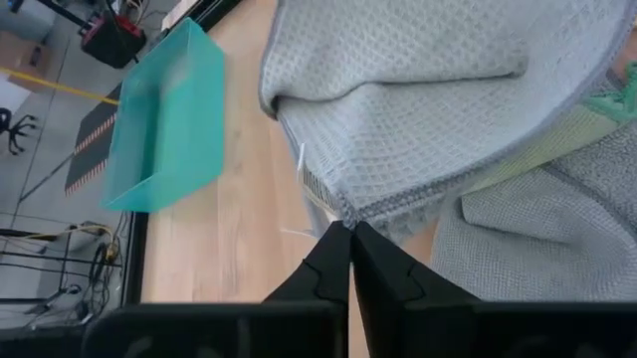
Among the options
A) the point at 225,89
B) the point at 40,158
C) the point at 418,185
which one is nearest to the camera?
the point at 418,185

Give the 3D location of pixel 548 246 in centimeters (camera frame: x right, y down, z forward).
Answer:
(12.3, 3.5, 17.2)

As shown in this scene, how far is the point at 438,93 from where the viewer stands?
0.532 ft

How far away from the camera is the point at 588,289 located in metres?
0.15

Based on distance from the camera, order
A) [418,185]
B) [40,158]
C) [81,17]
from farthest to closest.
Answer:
[40,158], [81,17], [418,185]

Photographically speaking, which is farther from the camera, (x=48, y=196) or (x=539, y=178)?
(x=48, y=196)

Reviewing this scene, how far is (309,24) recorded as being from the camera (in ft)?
0.52

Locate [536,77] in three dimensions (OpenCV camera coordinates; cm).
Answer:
(9.9, -4.8, 14.6)

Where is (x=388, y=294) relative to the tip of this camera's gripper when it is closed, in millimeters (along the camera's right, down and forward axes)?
(4, 4, -44)

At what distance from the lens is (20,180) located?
13.372 ft

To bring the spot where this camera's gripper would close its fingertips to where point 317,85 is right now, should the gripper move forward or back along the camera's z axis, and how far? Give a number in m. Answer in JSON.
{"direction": "forward", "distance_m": 0.060}

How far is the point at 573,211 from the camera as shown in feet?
0.56

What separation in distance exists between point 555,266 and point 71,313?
312.2 centimetres

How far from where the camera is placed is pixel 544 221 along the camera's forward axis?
177mm

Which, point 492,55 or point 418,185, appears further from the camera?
point 492,55

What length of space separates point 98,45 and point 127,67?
12.72 inches

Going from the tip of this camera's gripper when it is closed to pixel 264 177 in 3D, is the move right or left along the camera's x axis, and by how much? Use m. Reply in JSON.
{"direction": "left", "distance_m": 0.075}

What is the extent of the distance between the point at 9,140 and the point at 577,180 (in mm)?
6455

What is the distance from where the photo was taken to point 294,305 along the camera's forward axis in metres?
0.04

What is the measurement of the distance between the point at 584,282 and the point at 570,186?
5.3cm

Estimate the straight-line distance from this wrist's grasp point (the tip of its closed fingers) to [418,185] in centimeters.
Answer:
3.7

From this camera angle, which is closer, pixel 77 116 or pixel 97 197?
pixel 97 197

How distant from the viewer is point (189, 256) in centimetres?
40.3

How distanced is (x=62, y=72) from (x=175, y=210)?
19.135 ft

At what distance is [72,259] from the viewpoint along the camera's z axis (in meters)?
2.66

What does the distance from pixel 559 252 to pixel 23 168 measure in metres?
5.68

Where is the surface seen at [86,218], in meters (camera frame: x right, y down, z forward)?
(-2.071, 0.319, 2.814)
